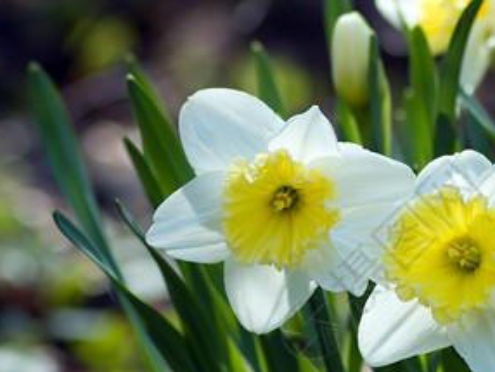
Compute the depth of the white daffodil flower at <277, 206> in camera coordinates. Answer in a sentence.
The camera is separated from the white daffodil flower at <277, 206> by 50.1 centimetres.
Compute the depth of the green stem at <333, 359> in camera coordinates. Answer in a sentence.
The camera is separated from the green stem at <333, 359> by 52.3 centimetres.
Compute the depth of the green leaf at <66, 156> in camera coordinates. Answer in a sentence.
The camera is separated from the green leaf at <66, 156> by 63.4 centimetres.
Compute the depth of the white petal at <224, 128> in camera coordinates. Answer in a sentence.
The camera is separated from the white petal at <224, 128> by 49.3 centimetres.
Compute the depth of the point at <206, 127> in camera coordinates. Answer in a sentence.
The camera is separated from the point at <206, 127> by 49.4 centimetres.
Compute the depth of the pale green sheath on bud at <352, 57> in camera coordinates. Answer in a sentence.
The camera is separated from the pale green sheath on bud at <352, 57> by 58.5 centimetres.
